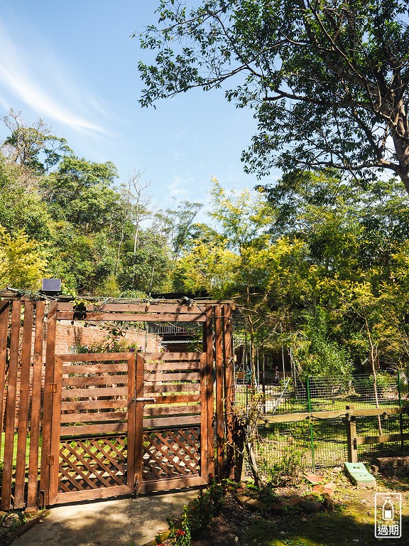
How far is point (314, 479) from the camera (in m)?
5.930
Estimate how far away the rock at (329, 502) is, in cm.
514.1
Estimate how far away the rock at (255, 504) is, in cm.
504.3
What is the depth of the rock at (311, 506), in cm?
509.4
